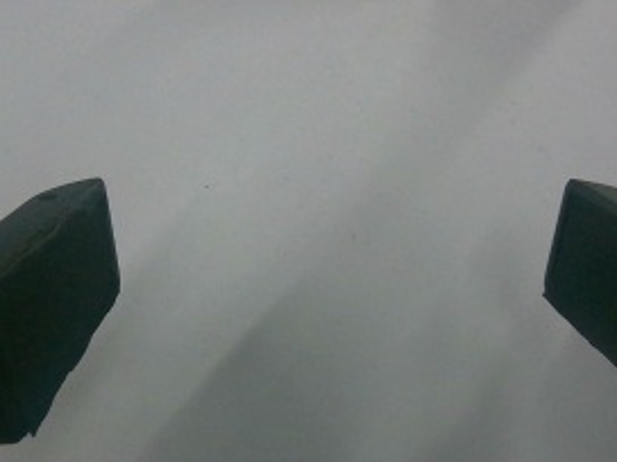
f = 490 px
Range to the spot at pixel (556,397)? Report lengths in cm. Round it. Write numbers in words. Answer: eleven centimetres
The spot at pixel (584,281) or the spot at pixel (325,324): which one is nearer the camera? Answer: the spot at pixel (584,281)
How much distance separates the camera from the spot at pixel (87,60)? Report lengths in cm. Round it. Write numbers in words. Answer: nineteen centimetres
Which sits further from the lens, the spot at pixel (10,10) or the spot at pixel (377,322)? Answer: the spot at pixel (10,10)
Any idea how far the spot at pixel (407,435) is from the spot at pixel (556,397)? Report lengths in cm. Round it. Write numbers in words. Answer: three centimetres
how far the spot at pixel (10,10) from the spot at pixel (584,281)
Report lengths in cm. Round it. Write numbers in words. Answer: twenty-four centimetres
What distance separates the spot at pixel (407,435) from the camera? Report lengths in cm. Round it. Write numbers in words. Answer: eleven centimetres
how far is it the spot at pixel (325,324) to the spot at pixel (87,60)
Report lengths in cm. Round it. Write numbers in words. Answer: fourteen centimetres
